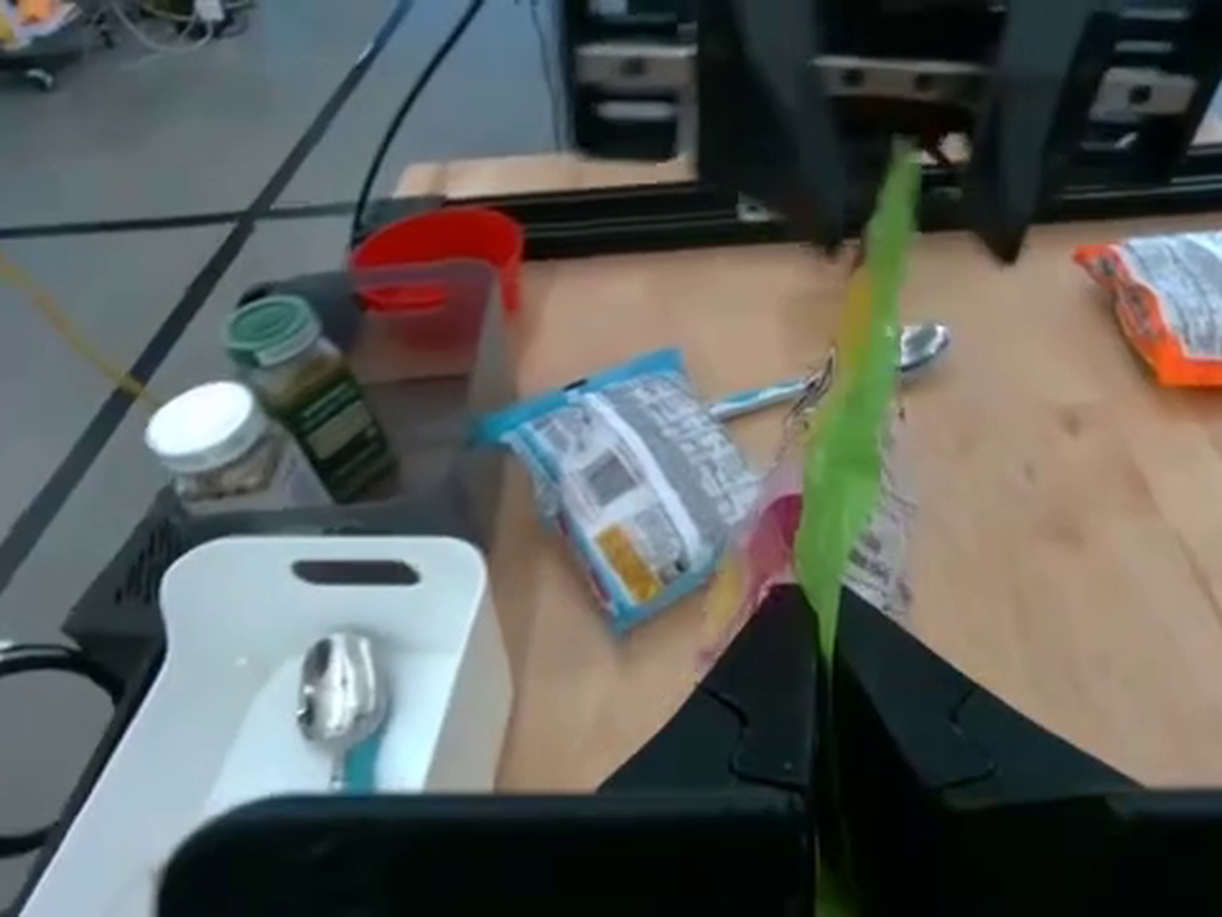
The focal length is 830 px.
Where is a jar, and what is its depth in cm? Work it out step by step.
Location: (291, 360)
Edges: (252, 304), (369, 485)
Size in the image = sqrt((369 - 252)**2 + (485 - 304)**2) = 216 px
Physical size ~ 11.3 cm
Distance = focal length * physical size / size in the image = 830 * 11.3 / 216 = 43.4 cm
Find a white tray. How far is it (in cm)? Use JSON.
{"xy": [212, 752], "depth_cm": 35.5}
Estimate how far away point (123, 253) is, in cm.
244.1
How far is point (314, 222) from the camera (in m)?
2.497
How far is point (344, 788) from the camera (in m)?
0.347
